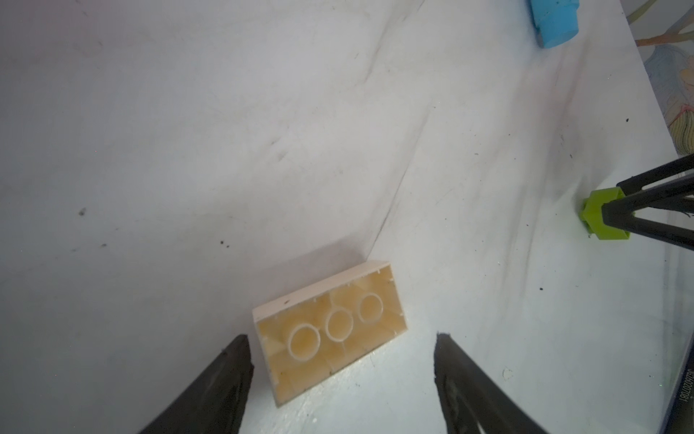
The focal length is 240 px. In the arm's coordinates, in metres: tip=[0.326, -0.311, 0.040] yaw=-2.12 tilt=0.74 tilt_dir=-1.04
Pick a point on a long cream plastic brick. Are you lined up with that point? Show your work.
Long cream plastic brick: pixel (326, 324)
Where the gripper would land if lowered straight down: (337, 343)
Gap right in the image ≈ -0.005 m
Gap up in the image ≈ 0.009 m
Image right, in the arm's axes = (cos(yaw), sin(yaw)) = (cos(-2.12), sin(-2.12)) = (-0.522, -0.853)
Image up, in the arm's axes = (-sin(yaw), cos(yaw)) = (0.853, -0.522)
Move = gap right × image right + gap up × image up = -0.005 × (-0.522, -0.853) + 0.009 × (0.853, -0.522) = (0.010, 0.000) m
New position = tip + move = (0.326, -0.311) + (0.010, 0.000) = (0.336, -0.311) m
Length of the move = √(0.010² + 0.000²) = 0.010 m
Lined up (within 0.02 m)? 0.010 < 0.02, so yes
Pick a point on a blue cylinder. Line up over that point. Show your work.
Blue cylinder: pixel (555, 17)
Where the gripper would land if lowered straight down: (337, 343)
Gap right in the image ≈ 0.208 m
Gap up in the image ≈ 0.231 m
Image right, in the arm's axes = (cos(yaw), sin(yaw)) = (cos(-2.12), sin(-2.12)) = (-0.522, -0.853)
Image up, in the arm's axes = (-sin(yaw), cos(yaw)) = (0.853, -0.522)
Move = gap right × image right + gap up × image up = 0.208 × (-0.522, -0.853) + 0.231 × (0.853, -0.522) = (0.088, -0.298) m
New position = tip + move = (0.326, -0.311) + (0.088, -0.298) = (0.414, -0.609) m
Length of the move = √(0.088² + (-0.298)²) = 0.311 m
Lined up before the move (within 0.02 m)? 0.311 ≥ 0.02, so no
